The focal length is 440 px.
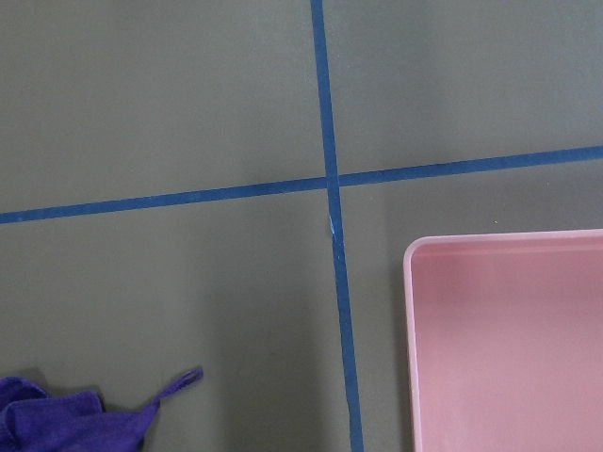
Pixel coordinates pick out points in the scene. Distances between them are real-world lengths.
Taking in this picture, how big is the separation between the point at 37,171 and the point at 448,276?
1.245ft

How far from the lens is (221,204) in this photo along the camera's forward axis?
0.381 meters

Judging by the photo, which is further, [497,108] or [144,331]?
[144,331]

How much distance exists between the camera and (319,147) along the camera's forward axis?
1.224ft

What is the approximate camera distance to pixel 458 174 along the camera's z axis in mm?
357

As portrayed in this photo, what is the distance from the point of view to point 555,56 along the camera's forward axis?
0.353 metres

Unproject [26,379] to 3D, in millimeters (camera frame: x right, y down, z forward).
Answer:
(-245, 138, 385)

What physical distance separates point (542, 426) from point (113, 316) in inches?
14.26

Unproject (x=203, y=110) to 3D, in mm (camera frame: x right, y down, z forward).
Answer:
(-88, -102, 388)

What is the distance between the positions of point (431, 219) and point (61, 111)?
1.146ft

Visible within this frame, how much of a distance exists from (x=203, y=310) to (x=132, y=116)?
0.187 meters

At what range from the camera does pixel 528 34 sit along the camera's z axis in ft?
1.171

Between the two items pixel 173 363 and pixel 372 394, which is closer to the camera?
pixel 372 394

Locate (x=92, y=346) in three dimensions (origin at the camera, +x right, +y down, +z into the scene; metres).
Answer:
(-0.187, 0.108, 0.388)

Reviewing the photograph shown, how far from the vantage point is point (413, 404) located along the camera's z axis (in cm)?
25.0

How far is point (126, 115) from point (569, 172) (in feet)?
1.249

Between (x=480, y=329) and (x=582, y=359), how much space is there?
7.7 cm

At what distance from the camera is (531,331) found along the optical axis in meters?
0.337

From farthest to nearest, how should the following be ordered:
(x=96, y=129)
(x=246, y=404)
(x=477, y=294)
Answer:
1. (x=96, y=129)
2. (x=246, y=404)
3. (x=477, y=294)

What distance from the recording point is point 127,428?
36.2cm

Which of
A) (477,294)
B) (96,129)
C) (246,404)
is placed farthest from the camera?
(96,129)

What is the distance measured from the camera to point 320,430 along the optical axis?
0.358 metres

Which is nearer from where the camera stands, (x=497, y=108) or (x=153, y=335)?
(x=497, y=108)
